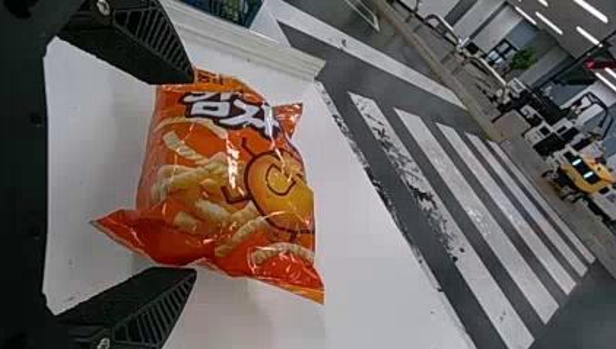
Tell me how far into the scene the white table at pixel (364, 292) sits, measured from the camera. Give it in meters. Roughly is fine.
That's 0.3 m.
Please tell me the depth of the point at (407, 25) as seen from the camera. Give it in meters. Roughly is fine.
Maybe 7.1 m.
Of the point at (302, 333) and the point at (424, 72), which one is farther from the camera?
The point at (424, 72).
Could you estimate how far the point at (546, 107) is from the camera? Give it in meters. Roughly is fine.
I'd estimate 7.9 m.
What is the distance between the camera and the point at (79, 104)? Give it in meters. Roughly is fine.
The point at (79, 104) sits about 0.3 m away.
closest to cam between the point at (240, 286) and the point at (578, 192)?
The point at (240, 286) sits closer.
